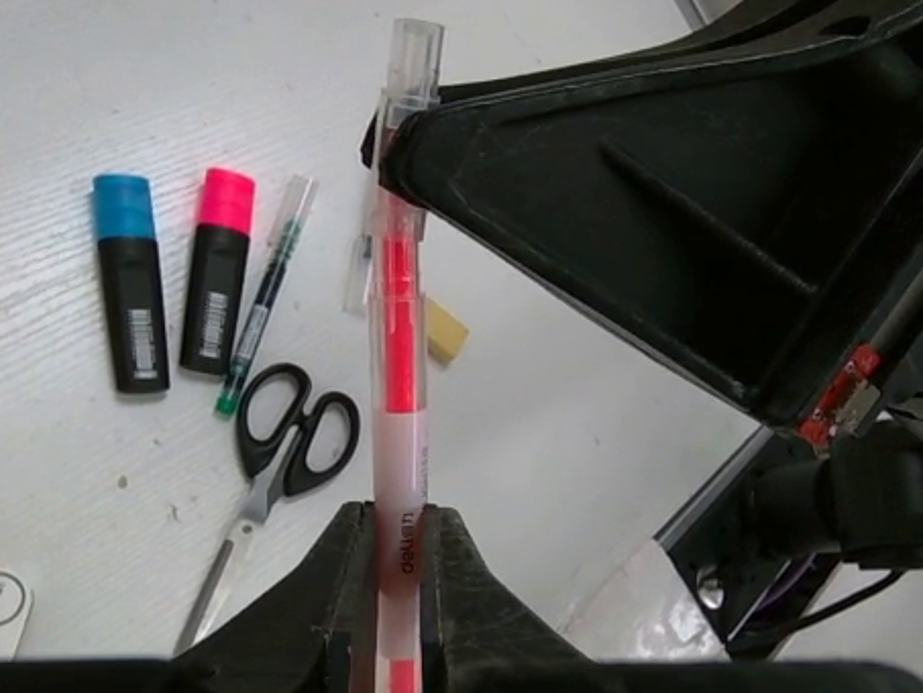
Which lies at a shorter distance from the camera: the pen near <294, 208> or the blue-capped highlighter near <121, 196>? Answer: the blue-capped highlighter
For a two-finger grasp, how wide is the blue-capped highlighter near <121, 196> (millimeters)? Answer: 26 millimeters
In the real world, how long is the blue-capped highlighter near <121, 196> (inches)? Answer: 4.1 inches
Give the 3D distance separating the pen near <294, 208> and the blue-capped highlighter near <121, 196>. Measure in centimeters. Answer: 9.4 centimeters
